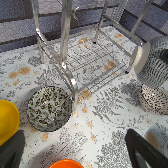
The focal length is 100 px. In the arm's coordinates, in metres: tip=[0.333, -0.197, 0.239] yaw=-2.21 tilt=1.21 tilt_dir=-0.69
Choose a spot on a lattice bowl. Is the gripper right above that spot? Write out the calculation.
Lattice bowl: pixel (152, 65)
Going straight down, the gripper lands at: (62, 159)
Gap right in the picture ~ 0.155 m
Gap up in the picture ~ 0.120 m
Picture right, in the arm's axes = (cos(yaw), sin(yaw)) = (cos(-2.21), sin(-2.21)) = (-0.597, -0.803)
Picture up, in the arm's axes = (-sin(yaw), cos(yaw)) = (0.803, -0.597)
Move = gap right * picture right + gap up * picture up = 0.155 * (-0.597, -0.803) + 0.120 * (0.803, -0.597) = (0.004, -0.196) m
Goal = tip + move = (0.333, -0.197) + (0.004, -0.196) = (0.337, -0.393) m
Length of the move = sqrt(0.004**2 + (-0.196)**2) = 0.196 m
Lined up (within 0.02 m)? 0.196 >= 0.02, so no
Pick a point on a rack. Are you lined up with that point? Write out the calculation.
Rack: pixel (65, 31)
Going straight down, the gripper lands at: (62, 159)
Gap right in the picture ~ -0.016 m (as if seen from straight overhead; perspective puts the point's pixel right of the landing spot)
Gap up in the picture ~ 0.155 m
Picture right, in the arm's axes = (cos(yaw), sin(yaw)) = (cos(-2.21), sin(-2.21)) = (-0.597, -0.803)
Picture up, in the arm's axes = (-sin(yaw), cos(yaw)) = (0.803, -0.597)
Move = gap right * picture right + gap up * picture up = -0.016 * (-0.597, -0.803) + 0.155 * (0.803, -0.597) = (0.134, -0.080) m
Goal = tip + move = (0.333, -0.197) + (0.134, -0.080) = (0.467, -0.277) m
Length of the move = sqrt(0.134**2 + (-0.080)**2) = 0.156 m
Lined up (within 0.02 m)? 0.156 >= 0.02, so no
